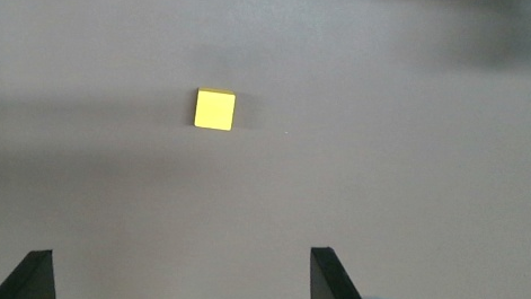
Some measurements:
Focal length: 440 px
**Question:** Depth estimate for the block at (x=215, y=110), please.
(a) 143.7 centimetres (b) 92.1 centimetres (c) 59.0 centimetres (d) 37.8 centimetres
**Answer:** c

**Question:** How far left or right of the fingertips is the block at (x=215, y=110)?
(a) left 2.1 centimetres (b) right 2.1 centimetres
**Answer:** b

